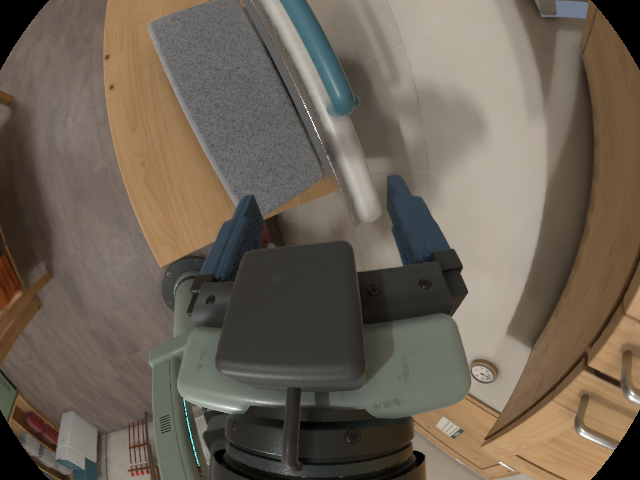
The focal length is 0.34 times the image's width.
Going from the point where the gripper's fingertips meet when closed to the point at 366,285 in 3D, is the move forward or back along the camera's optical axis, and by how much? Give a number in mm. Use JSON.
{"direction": "back", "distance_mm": 85}

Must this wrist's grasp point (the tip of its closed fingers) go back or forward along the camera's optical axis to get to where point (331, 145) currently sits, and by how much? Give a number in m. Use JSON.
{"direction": "forward", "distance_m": 0.089}

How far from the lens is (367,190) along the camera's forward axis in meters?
0.268

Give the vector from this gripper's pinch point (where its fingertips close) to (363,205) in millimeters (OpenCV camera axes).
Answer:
(56, -16, 124)

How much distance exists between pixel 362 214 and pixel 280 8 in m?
0.287

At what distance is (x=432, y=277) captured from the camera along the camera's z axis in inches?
2.64

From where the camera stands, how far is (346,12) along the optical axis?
0.343 meters

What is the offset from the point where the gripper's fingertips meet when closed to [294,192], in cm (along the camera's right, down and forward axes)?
(-6.3, -8.7, 36.8)

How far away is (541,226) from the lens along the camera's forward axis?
9.76 inches

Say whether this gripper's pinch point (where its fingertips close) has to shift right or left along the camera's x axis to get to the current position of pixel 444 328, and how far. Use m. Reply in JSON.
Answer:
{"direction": "right", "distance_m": 0.035}

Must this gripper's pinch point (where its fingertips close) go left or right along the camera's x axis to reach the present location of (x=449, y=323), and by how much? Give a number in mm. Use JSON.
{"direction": "right", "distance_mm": 38}

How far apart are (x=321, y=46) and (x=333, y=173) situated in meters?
0.152

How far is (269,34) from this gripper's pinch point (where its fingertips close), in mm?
211

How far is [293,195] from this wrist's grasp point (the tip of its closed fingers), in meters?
0.384

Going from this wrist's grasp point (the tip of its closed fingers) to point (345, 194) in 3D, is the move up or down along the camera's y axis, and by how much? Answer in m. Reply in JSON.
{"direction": "up", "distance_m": 0.029}

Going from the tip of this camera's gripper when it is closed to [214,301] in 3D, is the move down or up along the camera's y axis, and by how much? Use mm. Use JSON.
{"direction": "down", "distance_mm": 53}

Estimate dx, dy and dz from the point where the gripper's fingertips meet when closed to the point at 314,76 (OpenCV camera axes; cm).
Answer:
(-0.7, -15.1, 3.8)

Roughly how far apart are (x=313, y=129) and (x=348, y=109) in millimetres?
84

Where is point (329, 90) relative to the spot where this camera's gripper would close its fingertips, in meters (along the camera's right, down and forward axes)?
(0.007, -0.101, 0.004)

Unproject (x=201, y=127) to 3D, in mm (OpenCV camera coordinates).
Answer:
(-247, -235, 367)
